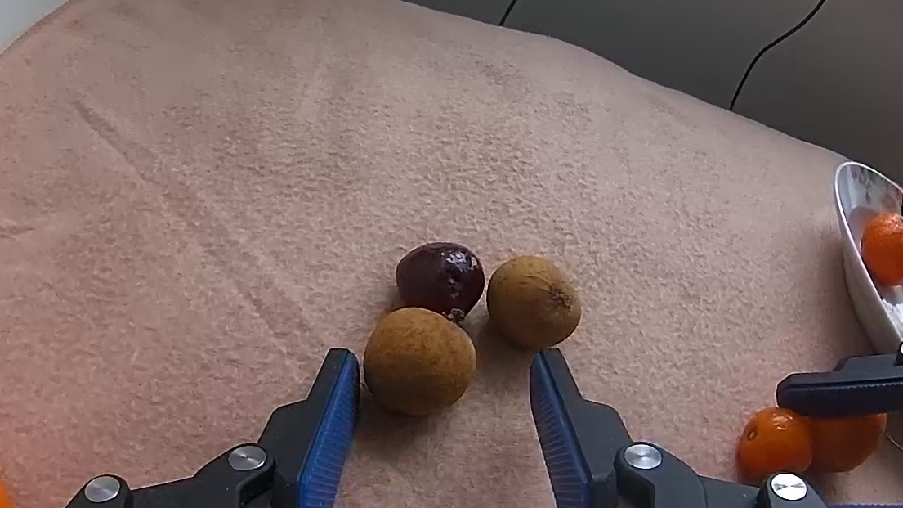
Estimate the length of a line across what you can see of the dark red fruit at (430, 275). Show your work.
Actual size ≈ 2.5 cm
Endpoints: (396, 266), (483, 290)
Size in pixels = √((483 - 396)² + (290 - 266)²) = 90 px
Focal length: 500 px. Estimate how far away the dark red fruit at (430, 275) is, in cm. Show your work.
Distance from the camera = focal length · actual size / size in pixels = 500 · 2.5 / 90 = 13.9 cm
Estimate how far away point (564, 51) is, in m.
0.27
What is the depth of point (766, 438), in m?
0.12
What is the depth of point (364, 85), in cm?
20.2
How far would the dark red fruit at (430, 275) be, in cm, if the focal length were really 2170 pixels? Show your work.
Distance from the camera = focal length · actual size / size in pixels = 2170 · 2.5 / 90 = 60.3 cm
